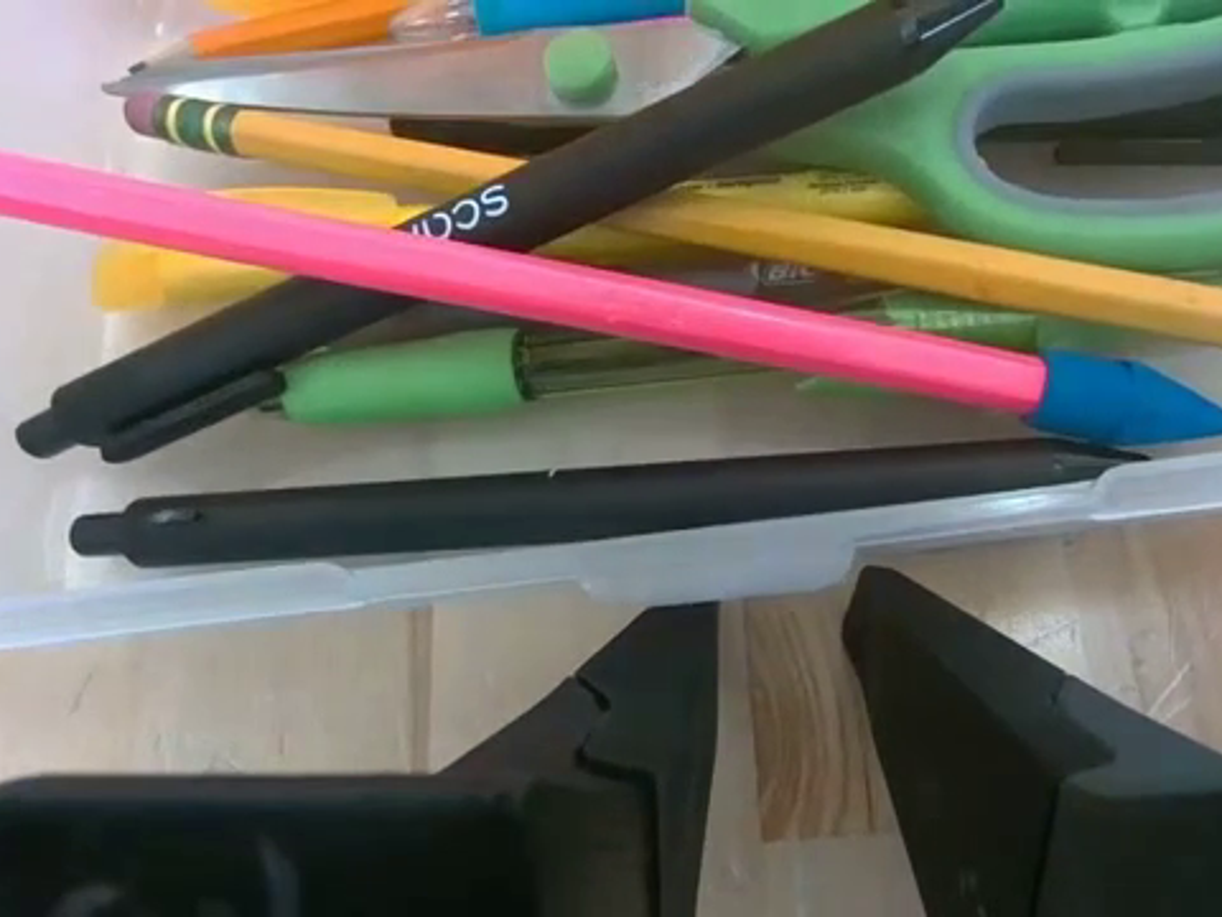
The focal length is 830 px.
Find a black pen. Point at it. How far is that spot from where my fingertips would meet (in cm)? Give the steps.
Where the fingertips would meet: at (795, 605), depth ~ 10.9 cm
Black pen: at (535, 508), depth ~ 10.0 cm
Ahead = object depth - fingertip depth = 10.0 - 10.9 = -0.9 cm
Right of the fingertips ~ -3.2 cm
Down from the fingertips ~ -1.3 cm
Total distance = sqrt(ahead**2 + right**2 + down**2) = sqrt((-0.9)**2 + (-3.2)**2 + (-1.3)**2) = 3.6 cm
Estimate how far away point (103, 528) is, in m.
0.105
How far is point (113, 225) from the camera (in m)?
0.089
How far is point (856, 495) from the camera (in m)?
0.097
